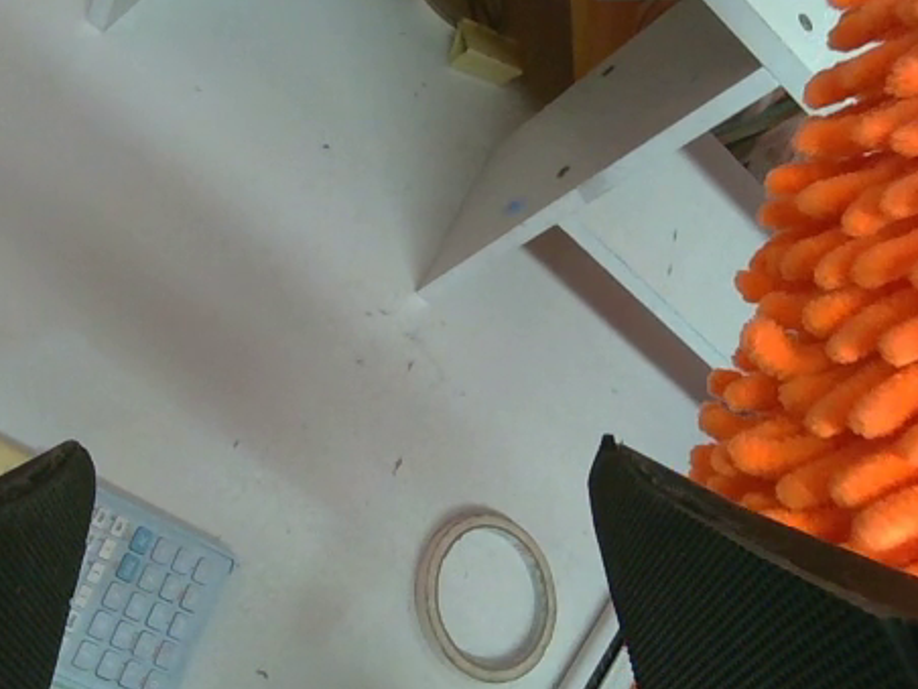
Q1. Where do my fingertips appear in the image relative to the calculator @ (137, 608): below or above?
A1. The fingertips appear above the calculator @ (137, 608) in the image.

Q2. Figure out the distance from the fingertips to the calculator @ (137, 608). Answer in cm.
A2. 23.4 cm from the fingertips.

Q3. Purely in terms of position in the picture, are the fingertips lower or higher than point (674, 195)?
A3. The fingertips are lower in the picture.

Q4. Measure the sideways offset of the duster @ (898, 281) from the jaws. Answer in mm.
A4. That's 96 mm to the right.

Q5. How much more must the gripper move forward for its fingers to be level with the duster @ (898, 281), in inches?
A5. 0.6 in.

